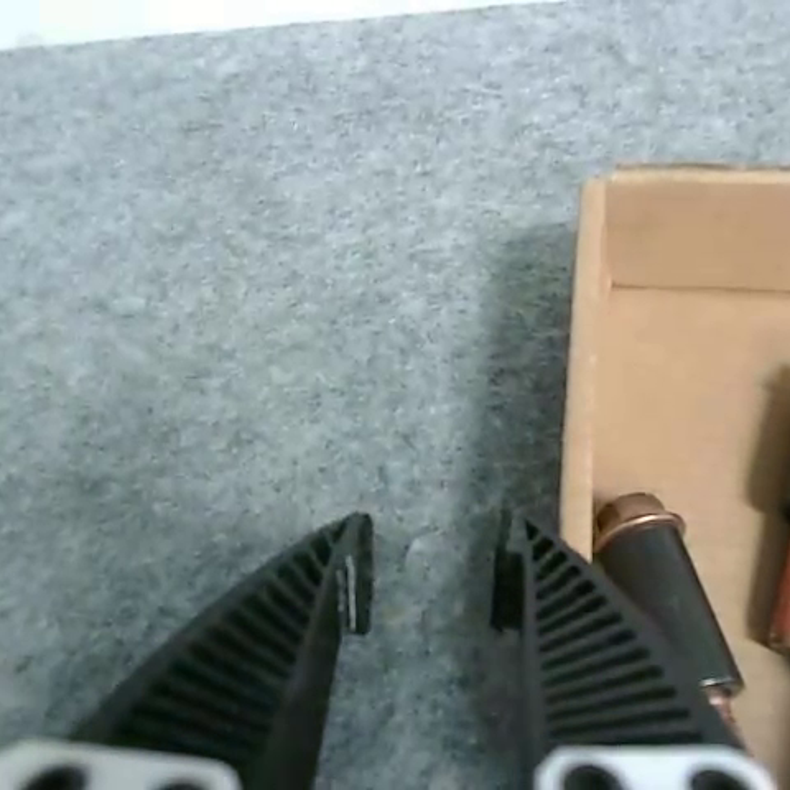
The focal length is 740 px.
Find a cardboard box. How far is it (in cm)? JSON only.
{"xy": [724, 278], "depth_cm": 20.7}
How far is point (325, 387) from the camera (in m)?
0.209
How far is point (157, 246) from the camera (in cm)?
24.9
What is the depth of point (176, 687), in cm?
8.3
